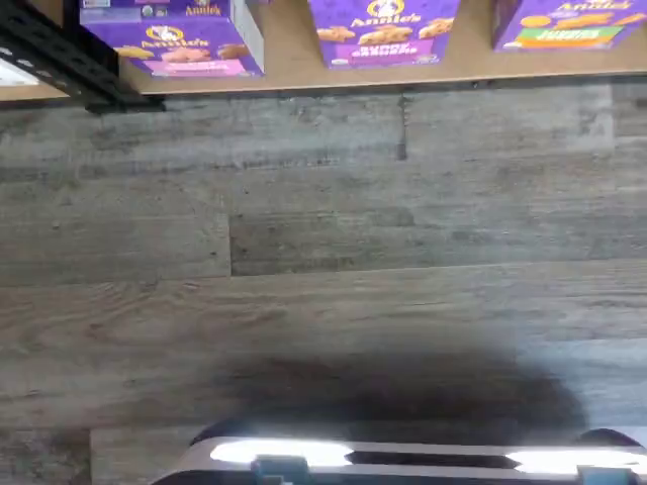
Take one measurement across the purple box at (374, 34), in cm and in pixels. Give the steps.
Physical span ≈ 13.6 cm
Edges: (317, 34), (448, 34)
Span in the image = 448 − 317 = 131 px
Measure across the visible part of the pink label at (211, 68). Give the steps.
Physical span ≈ 10.5 cm
Edges: (151, 69), (244, 68)
Span in the image = √((244 − 151)² + (69 − 68)²) = 93 px
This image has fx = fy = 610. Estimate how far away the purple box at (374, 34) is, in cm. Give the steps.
Distance = focal length × physical span / span in the image = 610 × 13.6 / 131 = 63.3 cm
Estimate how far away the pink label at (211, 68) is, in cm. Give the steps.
Distance = focal length × physical span / span in the image = 610 × 10.5 / 93 = 68.9 cm
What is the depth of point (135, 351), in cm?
82.1
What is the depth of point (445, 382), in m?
0.786
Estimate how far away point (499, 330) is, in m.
0.783
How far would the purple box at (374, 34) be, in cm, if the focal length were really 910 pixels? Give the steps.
Distance = focal length × physical span / span in the image = 910 × 13.6 / 131 = 94.5 cm
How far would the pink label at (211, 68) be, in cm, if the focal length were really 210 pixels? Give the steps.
Distance = focal length × physical span / span in the image = 210 × 10.5 / 93 = 23.7 cm
